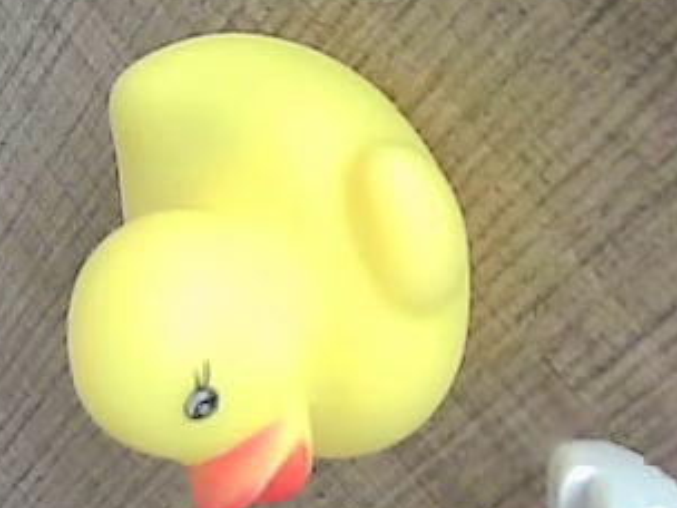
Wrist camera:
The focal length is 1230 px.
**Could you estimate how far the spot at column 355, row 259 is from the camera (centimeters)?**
roughly 9 cm

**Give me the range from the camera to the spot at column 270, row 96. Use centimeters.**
roughly 9 cm

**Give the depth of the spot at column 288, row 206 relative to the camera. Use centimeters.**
roughly 9 cm

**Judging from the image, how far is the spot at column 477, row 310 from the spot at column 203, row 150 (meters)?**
roughly 0.03 m

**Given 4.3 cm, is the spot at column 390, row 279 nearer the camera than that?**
no

